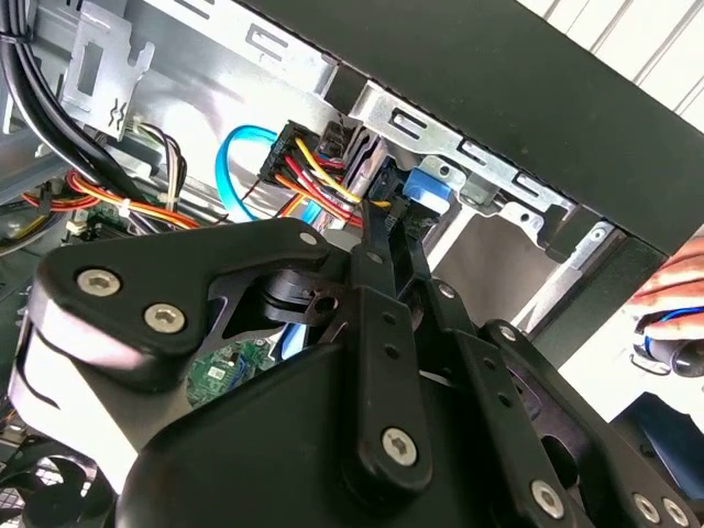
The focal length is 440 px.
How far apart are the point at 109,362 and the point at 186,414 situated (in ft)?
0.048

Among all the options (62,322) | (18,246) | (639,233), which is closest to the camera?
(62,322)

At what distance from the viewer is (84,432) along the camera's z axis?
0.070 meters

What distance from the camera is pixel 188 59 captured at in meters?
0.277

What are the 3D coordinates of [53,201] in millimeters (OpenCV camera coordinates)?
(-186, -37, 269)

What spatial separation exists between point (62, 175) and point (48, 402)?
258 millimetres

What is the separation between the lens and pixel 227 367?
0.379 metres

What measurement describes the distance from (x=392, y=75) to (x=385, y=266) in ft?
0.177

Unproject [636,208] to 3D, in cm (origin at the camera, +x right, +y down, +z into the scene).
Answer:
(9.3, -1.7, 14.1)

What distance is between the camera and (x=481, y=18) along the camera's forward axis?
115mm

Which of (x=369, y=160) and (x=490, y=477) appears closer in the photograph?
(x=490, y=477)

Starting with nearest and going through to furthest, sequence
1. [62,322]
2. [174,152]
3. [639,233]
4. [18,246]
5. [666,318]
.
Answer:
1. [62,322]
2. [639,233]
3. [174,152]
4. [18,246]
5. [666,318]

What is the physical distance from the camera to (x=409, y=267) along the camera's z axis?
0.134m

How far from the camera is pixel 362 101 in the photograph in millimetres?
130

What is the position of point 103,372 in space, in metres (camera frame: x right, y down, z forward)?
(-0.039, 0.017, 0.068)

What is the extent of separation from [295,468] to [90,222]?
30.5 centimetres

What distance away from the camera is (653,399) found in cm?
73.8

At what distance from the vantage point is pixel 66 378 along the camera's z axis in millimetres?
69

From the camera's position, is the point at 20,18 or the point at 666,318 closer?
the point at 20,18

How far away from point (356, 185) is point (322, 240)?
0.196ft

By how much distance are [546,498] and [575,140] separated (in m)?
0.105

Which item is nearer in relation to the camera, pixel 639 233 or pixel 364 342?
pixel 364 342

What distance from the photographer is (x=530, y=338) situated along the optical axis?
0.169 meters
